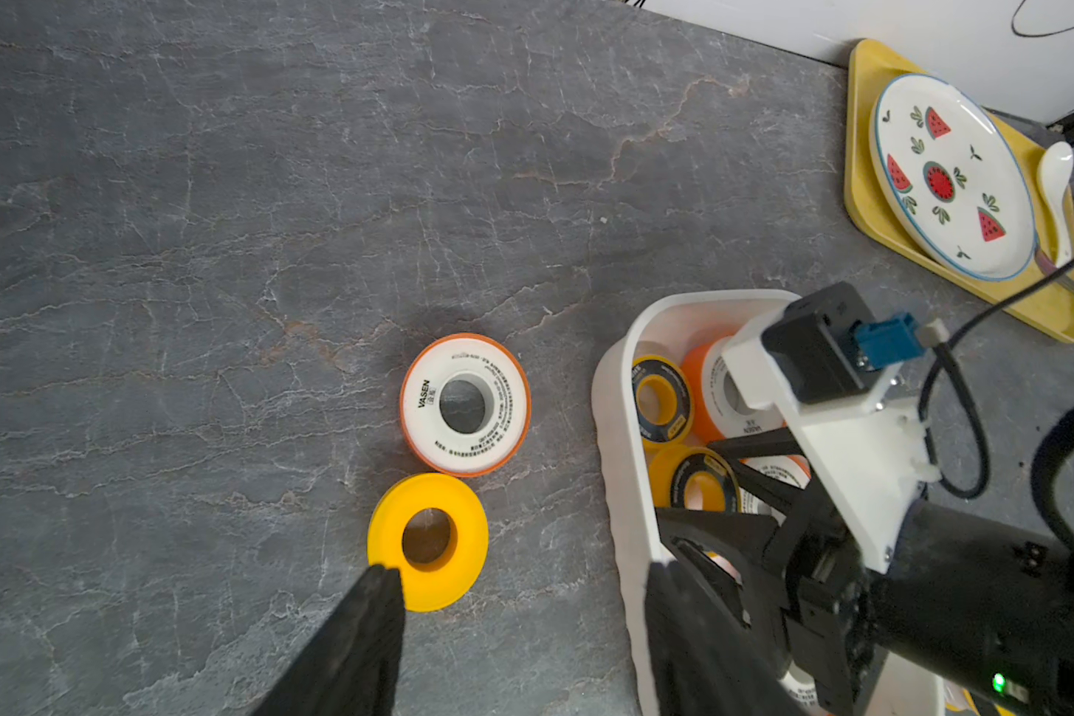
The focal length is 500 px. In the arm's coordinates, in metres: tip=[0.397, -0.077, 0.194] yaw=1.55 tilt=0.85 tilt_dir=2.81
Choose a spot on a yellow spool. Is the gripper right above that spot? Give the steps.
Yellow spool: at (429, 540)
Going straight down, the gripper lands at: (413, 524)
Offset right in the picture ≈ 0.011 m
Offset up in the picture ≈ -0.009 m
Picture right, in the arm's axes = (cos(yaw), sin(yaw)) = (cos(1.55), sin(1.55)) = (0.021, 1.000)
Picture up, in the arm's axes = (-sin(yaw), cos(yaw)) = (-1.000, 0.021)
Move = offset right * picture right + offset up * picture up = 0.011 * (0.021, 1.000) + (-0.009) * (-1.000, 0.021) = (0.009, 0.011) m
Target = tip + move = (0.397, -0.077) + (0.009, 0.011) = (0.406, -0.066) m
Distance to move = sqrt(0.009^2 + 0.011^2) = 0.014 m
Lined up (within 0.02 m)? 0.014 < 0.02, so yes
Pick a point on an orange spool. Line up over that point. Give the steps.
Orange spool: at (465, 401)
Going straight down, the gripper lands at: (413, 524)
Offset right in the picture ≈ 0.029 m
Offset up in the picture ≈ 0.060 m
Picture right, in the arm's axes = (cos(yaw), sin(yaw)) = (cos(1.55), sin(1.55)) = (0.021, 1.000)
Picture up, in the arm's axes = (-sin(yaw), cos(yaw)) = (-1.000, 0.021)
Move = offset right * picture right + offset up * picture up = 0.029 * (0.021, 1.000) + 0.060 * (-1.000, 0.021) = (-0.059, 0.030) m
Target = tip + move = (0.397, -0.077) + (-0.059, 0.030) = (0.338, -0.047) m
Distance to move = sqrt((-0.059)^2 + 0.030^2) = 0.066 m
Already lined up (within 0.02 m)? 0.066 >= 0.02, so no
